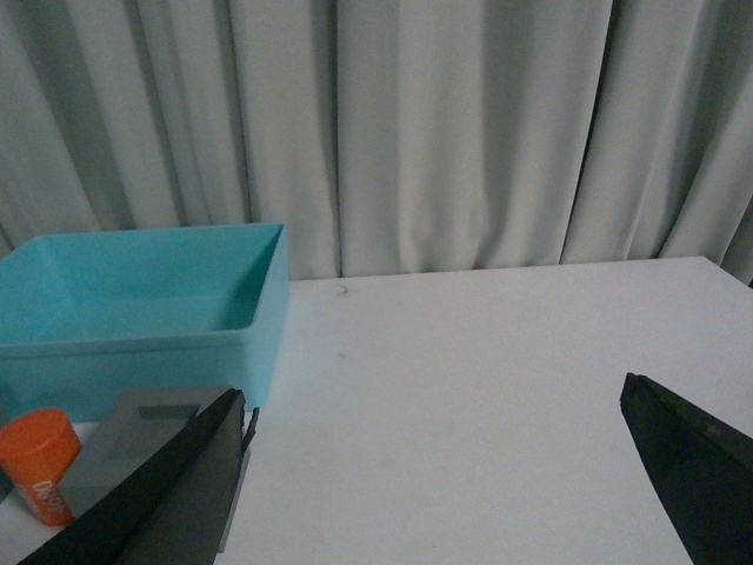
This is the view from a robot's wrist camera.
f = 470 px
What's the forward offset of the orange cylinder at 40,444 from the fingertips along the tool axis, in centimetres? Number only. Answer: 15.1
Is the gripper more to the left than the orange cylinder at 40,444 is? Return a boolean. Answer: False
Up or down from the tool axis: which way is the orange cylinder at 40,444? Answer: down
